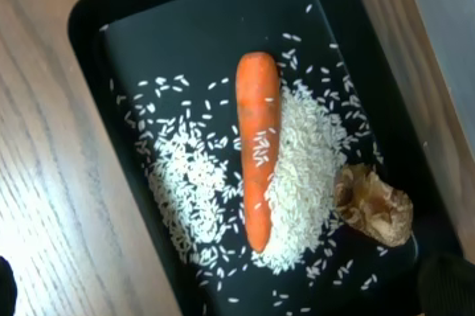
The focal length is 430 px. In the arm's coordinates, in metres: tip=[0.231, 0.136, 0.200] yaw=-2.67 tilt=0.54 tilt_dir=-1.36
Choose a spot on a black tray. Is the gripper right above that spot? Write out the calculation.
Black tray: pixel (211, 9)
Where the gripper would land: (172, 192)
Error right in the image ≈ 0.026 m
Error up in the image ≈ 0.130 m
Image right, in the arm's axes = (cos(yaw), sin(yaw)) = (cos(-2.67), sin(-2.67)) = (-0.891, -0.454)
Image up, in the arm's axes = (-sin(yaw), cos(yaw)) = (0.454, -0.891)
Move = error right × image right + error up × image up = 0.026 × (-0.891, -0.454) + 0.130 × (0.454, -0.891) = (0.036, -0.128) m
New position = tip + move = (0.231, 0.136) + (0.036, -0.128) = (0.267, 0.008) m
Length of the move = √(0.036² + (-0.128)²) = 0.133 m
Lined up (within 0.02 m)? 0.133 ≥ 0.02, so no
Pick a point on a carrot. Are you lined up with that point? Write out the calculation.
Carrot: pixel (258, 79)
Where the gripper would land: (172, 192)
Error right in the image ≈ 0.056 m
Error up in the image ≈ 0.076 m
Image right, in the arm's axes = (cos(yaw), sin(yaw)) = (cos(-2.67), sin(-2.67)) = (-0.891, -0.454)
Image up, in the arm's axes = (-sin(yaw), cos(yaw)) = (0.454, -0.891)
Move = error right × image right + error up × image up = 0.056 × (-0.891, -0.454) + 0.076 × (0.454, -0.891) = (-0.015, -0.093) m
New position = tip + move = (0.231, 0.136) + (-0.015, -0.093) = (0.216, 0.043) m
Length of the move = √((-0.015)² + (-0.093)²) = 0.094 m
Lined up (within 0.02 m)? 0.094 ≥ 0.02, so no
